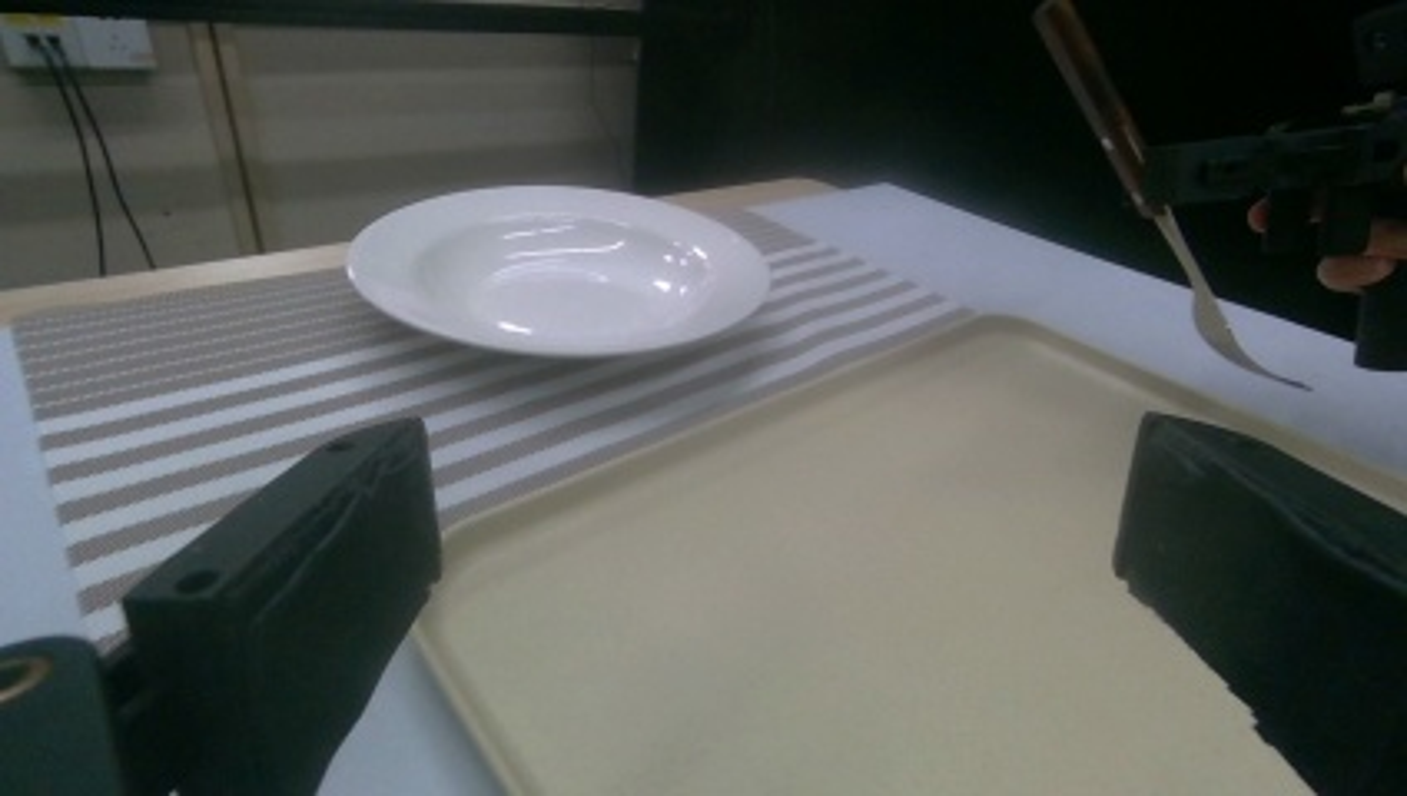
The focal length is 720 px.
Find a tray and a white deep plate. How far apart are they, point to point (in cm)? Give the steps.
Tray: at (808, 605), depth ≈ 23.7 cm
White deep plate: at (555, 273), depth ≈ 42.1 cm
Gap in the image plane ≈ 18.6 cm
Depth gap = 42.1 − 23.7 = 18.4 cm
Total distance = √(gap in the image plane² + depth gap²) = √(18.6² + 18.4²) = 26.2 cm
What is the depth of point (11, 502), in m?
0.237
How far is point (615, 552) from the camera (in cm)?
24.6
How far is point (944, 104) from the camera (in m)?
0.973
